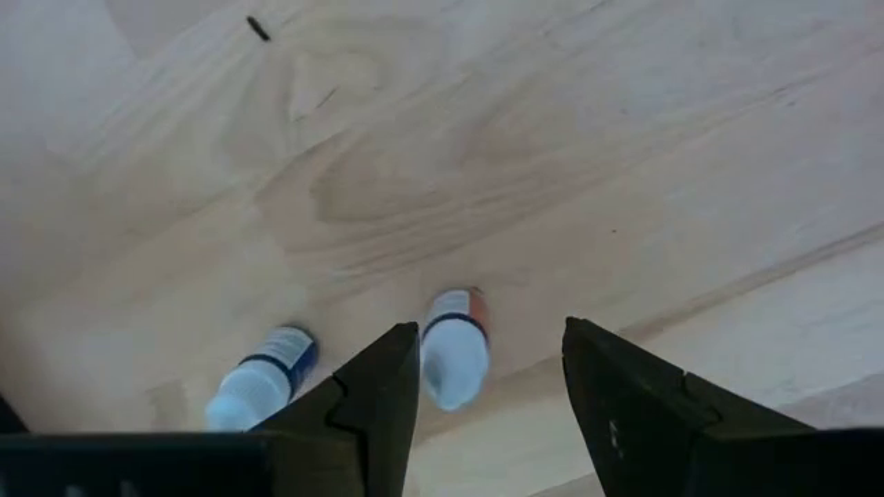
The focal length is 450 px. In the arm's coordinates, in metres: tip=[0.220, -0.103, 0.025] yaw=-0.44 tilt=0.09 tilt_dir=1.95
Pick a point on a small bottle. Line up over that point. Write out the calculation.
Small bottle: at (456, 359)
Where the gripper would land: (486, 319)
Offset right in the picture ≈ -0.008 m
Offset up in the picture ≈ -0.007 m
Picture right, in the arm's axes = (cos(yaw), sin(yaw)) = (cos(-0.44), sin(-0.44)) = (0.905, -0.426)
Picture up, in the arm's axes = (-sin(yaw), cos(yaw)) = (0.426, 0.905)
Move = offset right × picture right + offset up × picture up = -0.008 × (0.905, -0.426) + (-0.007) × (0.426, 0.905) = (-0.010, -0.003) m
New position = tip + move = (0.220, -0.103) + (-0.010, -0.003) = (0.210, -0.106) m
Distance to move = √((-0.010)² + (-0.003)²) = 0.010 m
Lined up before the move (within 0.02 m)? 0.010 < 0.02, so yes
